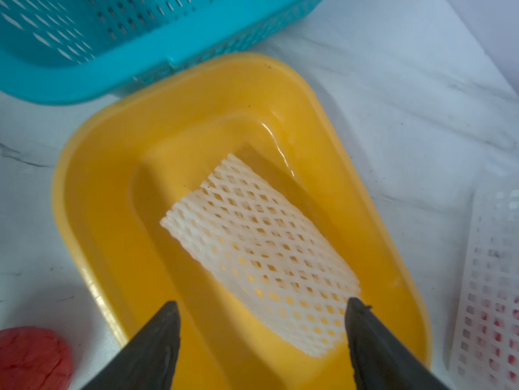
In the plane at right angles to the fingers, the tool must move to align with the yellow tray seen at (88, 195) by 4.0 inches left and 0.9 inches up.
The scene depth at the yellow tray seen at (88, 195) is 5.2 inches.
